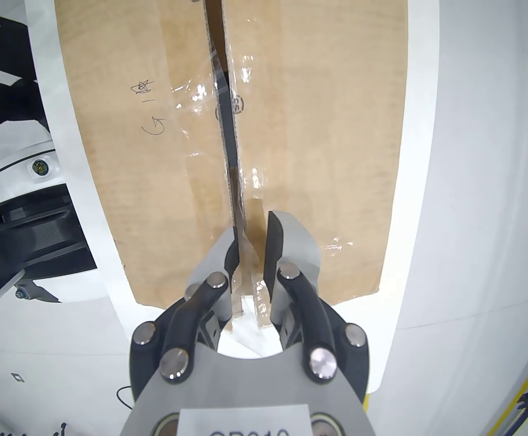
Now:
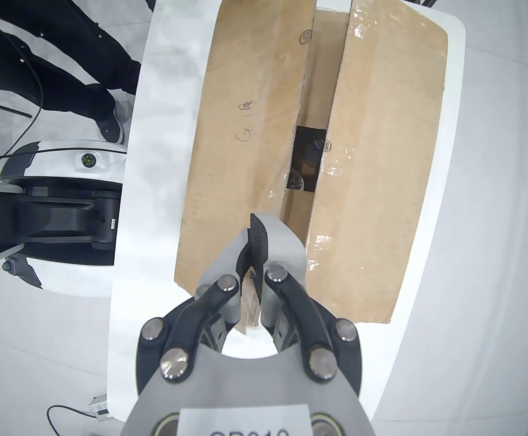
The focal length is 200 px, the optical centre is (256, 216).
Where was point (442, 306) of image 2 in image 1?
[452, 212]
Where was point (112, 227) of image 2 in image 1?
hidden
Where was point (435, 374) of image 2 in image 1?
[452, 276]
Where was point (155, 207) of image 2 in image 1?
hidden
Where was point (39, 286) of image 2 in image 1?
[57, 301]
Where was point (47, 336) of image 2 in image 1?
[89, 335]
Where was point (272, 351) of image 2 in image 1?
hidden
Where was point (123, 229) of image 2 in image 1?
[90, 233]
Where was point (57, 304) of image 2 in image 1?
[86, 307]
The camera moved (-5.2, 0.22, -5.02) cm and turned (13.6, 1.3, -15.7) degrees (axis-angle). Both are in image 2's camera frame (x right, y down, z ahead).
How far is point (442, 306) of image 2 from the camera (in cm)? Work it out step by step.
Same point in image 1: (452, 212)
Lens distortion: too large to triangulate
Estimated depth ~ 95.1 cm
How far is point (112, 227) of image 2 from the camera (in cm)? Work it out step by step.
Same point in image 1: hidden, so can't triangulate
Estimated depth ~ 72.3 cm
